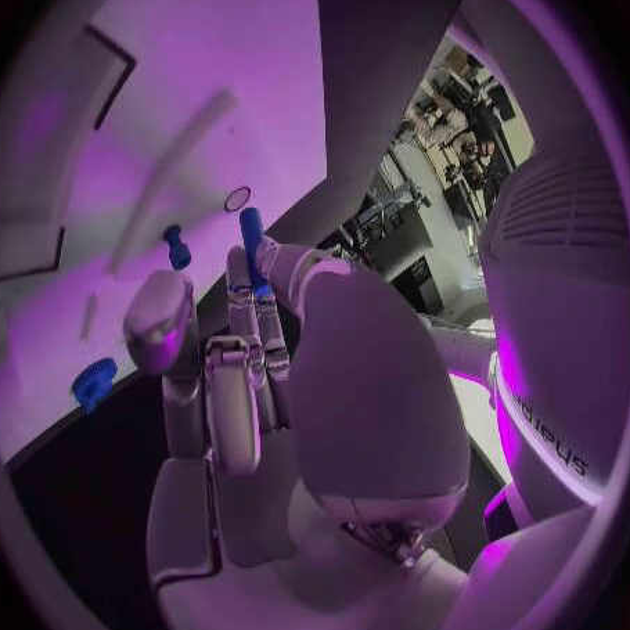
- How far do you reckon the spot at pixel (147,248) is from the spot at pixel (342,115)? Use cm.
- Around 16.7 cm.
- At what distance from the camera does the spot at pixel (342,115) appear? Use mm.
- Around 122 mm.
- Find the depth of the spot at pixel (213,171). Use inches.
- Around 3.3 in.
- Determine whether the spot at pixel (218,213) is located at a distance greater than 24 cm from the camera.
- Nope.
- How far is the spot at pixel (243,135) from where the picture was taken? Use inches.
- Around 3.1 in.
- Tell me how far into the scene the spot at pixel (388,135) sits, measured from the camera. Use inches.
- Around 8.1 in.
